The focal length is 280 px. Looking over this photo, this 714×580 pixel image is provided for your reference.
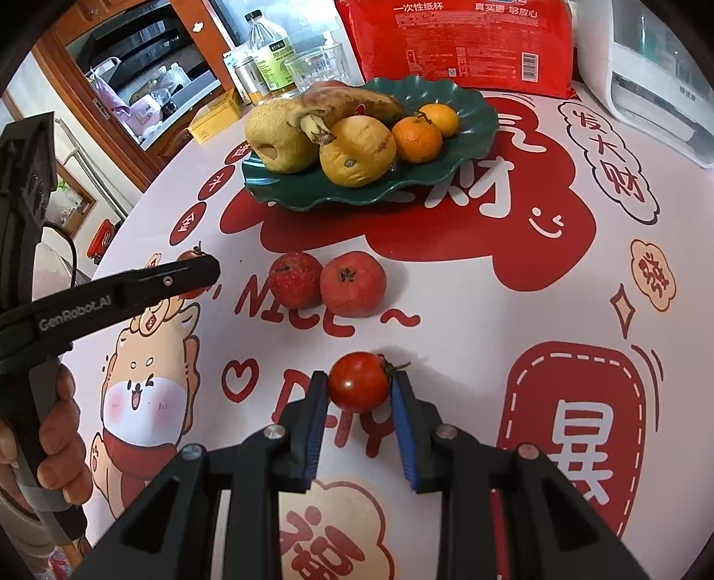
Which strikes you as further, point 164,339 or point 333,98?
point 164,339

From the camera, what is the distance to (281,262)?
0.495 ft

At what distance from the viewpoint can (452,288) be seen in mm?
144

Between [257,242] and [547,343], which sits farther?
[257,242]

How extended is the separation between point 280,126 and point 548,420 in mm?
253

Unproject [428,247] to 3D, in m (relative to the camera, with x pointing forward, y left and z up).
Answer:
(0.161, -0.043, 0.026)

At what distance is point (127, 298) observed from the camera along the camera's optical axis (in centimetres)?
7.8

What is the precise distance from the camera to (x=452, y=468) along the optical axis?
59 mm

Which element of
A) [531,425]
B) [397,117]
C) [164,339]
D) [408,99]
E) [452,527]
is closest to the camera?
[452,527]

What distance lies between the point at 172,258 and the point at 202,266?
152 millimetres

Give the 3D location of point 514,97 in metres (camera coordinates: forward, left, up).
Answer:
(0.236, -0.189, 0.238)

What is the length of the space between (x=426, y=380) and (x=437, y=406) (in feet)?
0.046

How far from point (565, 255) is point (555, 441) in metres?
0.106

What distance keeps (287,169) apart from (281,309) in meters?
0.125

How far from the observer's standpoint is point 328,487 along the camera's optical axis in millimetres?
110

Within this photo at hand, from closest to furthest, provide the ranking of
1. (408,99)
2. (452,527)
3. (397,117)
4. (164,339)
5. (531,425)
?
1. (452,527)
2. (531,425)
3. (164,339)
4. (397,117)
5. (408,99)

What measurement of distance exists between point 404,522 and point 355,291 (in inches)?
4.47

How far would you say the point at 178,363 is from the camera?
0.571ft

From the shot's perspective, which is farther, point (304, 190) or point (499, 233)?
point (304, 190)

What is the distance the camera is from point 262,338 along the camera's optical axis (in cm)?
16.3

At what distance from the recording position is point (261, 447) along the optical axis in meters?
0.067

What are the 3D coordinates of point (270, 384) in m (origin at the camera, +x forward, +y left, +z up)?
(0.146, 0.049, -0.053)

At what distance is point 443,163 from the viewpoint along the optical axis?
0.174 meters
